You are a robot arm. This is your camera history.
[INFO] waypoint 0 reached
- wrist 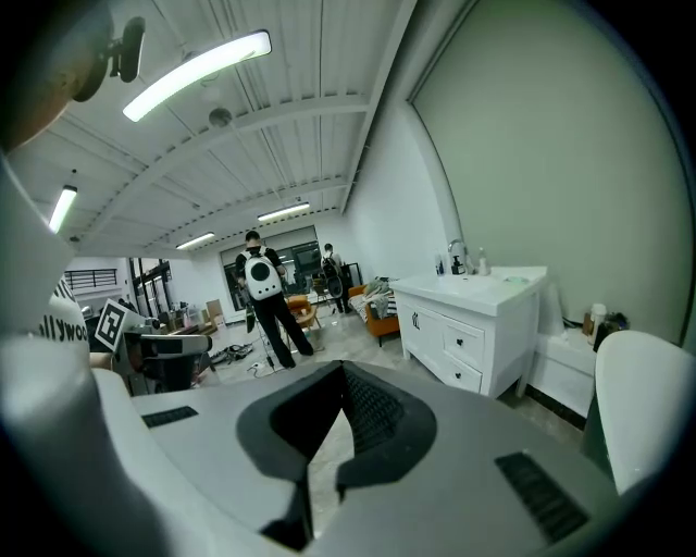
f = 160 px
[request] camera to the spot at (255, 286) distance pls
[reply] Around 145 cm
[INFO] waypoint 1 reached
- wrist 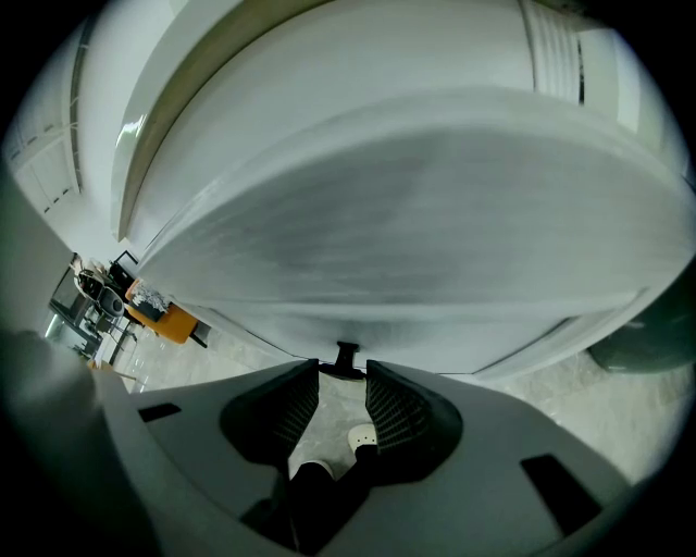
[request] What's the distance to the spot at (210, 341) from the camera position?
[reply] Around 89 cm
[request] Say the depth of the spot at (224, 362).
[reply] Around 75 cm
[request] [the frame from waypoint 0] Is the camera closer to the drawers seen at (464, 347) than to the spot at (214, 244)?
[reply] Yep
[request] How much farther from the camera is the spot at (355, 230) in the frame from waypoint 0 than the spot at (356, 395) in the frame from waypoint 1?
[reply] 397 cm
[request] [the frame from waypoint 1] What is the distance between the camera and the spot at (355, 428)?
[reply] Around 43 cm
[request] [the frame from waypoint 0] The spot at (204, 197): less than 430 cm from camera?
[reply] Yep
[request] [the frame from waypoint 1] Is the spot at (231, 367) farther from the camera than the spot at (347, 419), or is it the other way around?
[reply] The spot at (231, 367)
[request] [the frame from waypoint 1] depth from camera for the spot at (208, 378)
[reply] Around 71 cm
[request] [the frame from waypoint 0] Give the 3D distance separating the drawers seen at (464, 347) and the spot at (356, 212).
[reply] Around 381 cm
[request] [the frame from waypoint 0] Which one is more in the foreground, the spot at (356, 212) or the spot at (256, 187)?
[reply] The spot at (256, 187)
